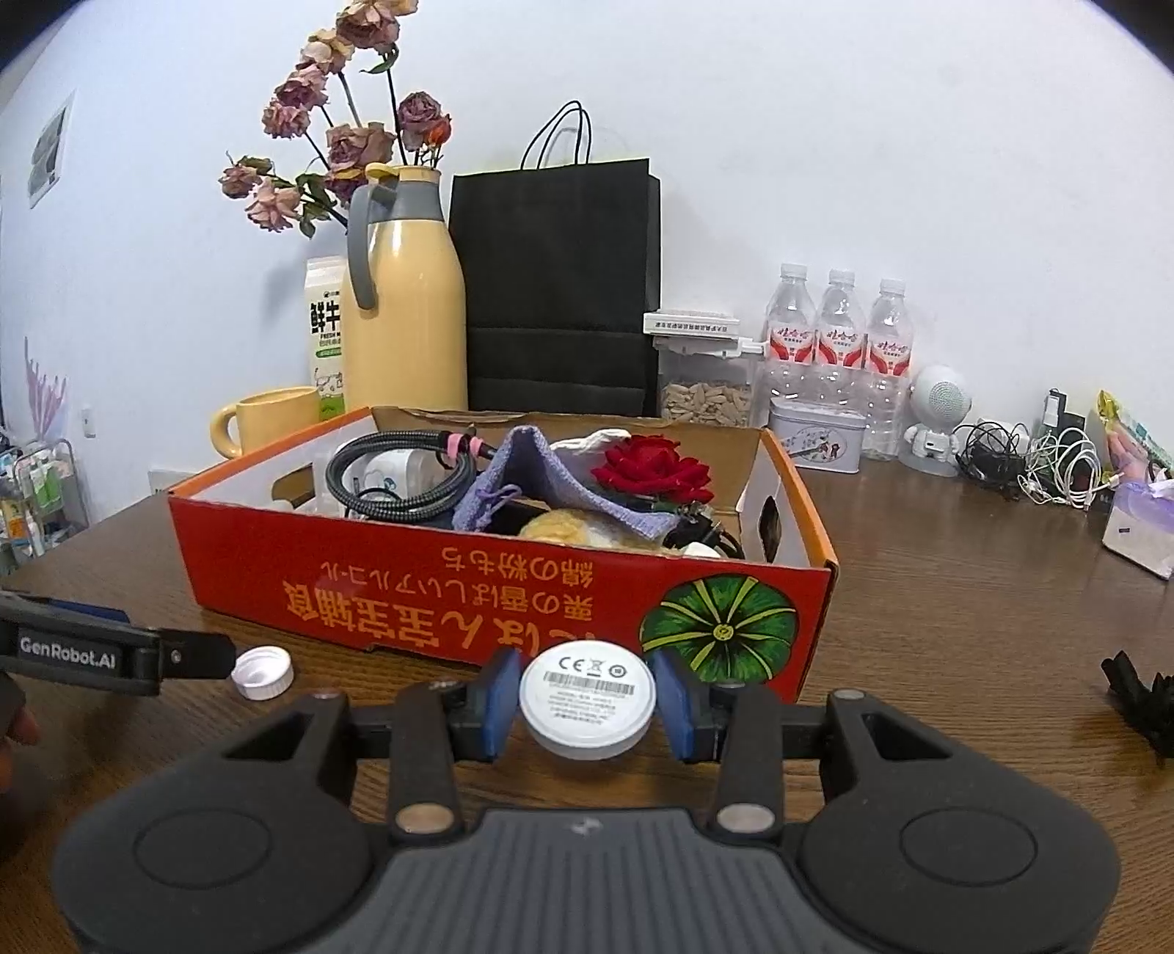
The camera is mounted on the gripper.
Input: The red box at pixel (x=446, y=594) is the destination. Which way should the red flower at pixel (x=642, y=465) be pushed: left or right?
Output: Left
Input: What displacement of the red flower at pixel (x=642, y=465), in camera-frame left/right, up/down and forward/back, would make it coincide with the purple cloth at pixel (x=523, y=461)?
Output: Left 5.5 centimeters; up 0.0 centimeters; back 1.2 centimeters
